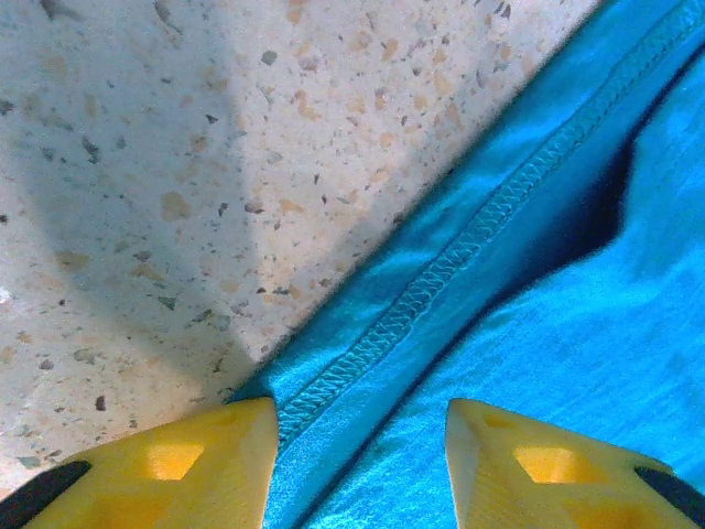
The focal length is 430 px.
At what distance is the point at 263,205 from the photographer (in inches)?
2.88

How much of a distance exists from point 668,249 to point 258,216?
11.3 centimetres

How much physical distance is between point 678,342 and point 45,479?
178 mm

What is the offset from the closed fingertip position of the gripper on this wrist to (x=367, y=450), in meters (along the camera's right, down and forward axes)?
(0.002, 0.012, 0.013)

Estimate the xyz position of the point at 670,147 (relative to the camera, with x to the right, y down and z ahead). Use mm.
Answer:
(77, -28, 102)

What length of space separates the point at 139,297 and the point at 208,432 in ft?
0.085

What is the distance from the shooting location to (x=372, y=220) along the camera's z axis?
8.3 centimetres

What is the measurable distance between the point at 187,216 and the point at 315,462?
2.56 inches

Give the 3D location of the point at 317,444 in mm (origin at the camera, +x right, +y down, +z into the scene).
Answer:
(-8, 41, 97)

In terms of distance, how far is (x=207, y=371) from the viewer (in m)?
0.082

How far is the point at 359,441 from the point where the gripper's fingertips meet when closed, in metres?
0.014

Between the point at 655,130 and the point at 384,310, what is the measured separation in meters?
0.076

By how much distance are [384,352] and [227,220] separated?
4.3 centimetres

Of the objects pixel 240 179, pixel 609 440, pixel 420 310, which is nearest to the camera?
pixel 240 179

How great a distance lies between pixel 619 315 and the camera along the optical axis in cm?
12.4

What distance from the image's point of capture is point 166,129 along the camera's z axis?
0.063 metres

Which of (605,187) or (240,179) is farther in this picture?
(605,187)

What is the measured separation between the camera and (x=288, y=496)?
0.337ft

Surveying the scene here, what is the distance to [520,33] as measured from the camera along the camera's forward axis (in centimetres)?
7.8

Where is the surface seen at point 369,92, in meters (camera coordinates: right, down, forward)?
(0.003, -0.029, 0.072)

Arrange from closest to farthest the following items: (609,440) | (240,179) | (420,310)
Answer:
1. (240,179)
2. (420,310)
3. (609,440)

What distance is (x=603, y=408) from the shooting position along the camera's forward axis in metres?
0.144

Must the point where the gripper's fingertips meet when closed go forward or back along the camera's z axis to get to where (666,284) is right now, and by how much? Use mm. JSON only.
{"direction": "forward", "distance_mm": 32}

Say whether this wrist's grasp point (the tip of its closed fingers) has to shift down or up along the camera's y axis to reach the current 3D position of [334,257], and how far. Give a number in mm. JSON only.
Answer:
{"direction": "up", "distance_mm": 35}

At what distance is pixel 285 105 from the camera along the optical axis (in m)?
0.068

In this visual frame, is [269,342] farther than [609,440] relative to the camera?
No

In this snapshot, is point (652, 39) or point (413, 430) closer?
point (652, 39)
